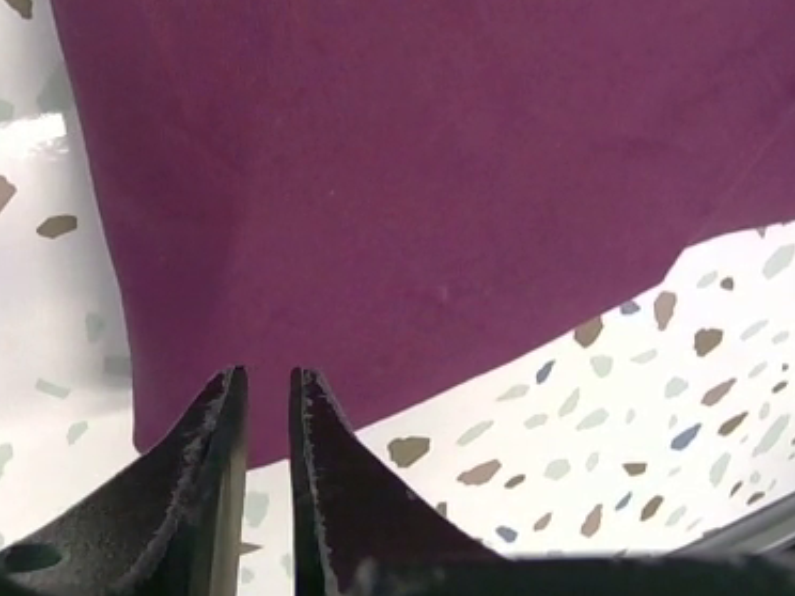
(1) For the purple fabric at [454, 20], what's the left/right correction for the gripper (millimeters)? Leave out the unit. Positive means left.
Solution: -43
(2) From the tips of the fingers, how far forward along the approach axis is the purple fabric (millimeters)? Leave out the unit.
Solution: 96
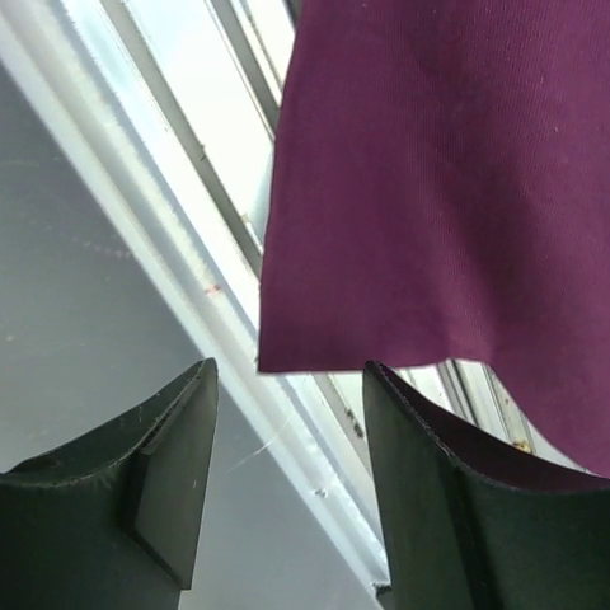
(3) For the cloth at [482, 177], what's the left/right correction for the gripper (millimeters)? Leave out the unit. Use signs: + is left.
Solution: -52
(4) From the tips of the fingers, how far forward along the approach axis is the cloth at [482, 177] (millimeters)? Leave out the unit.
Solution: 31
